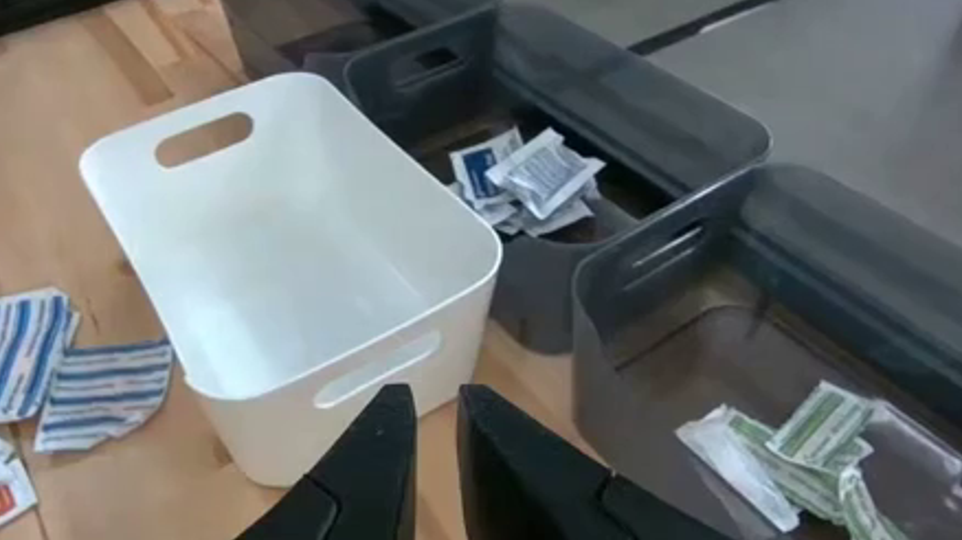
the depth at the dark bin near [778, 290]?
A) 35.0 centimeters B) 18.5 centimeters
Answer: A
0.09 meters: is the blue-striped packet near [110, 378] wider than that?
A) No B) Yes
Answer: A
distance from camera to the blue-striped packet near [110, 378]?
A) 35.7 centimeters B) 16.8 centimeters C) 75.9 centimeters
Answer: A
